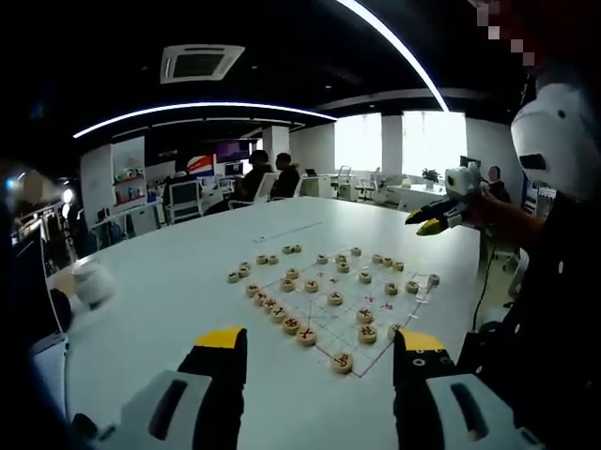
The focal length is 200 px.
How far back from the lens is the surface at (453, 320)?
A. 2.6 inches B. 1.3 inches C. 5.1 inches D. 9.9 inches
Answer: D
From this vantage point, how far off is the surface at (382, 328)?
A. 55.4 inches B. 18.0 inches C. 10.3 inches D. 31.6 inches
Answer: C
does the surface at (351, 237) exceed 10 inches in distance from the camera
A. No B. Yes
Answer: B
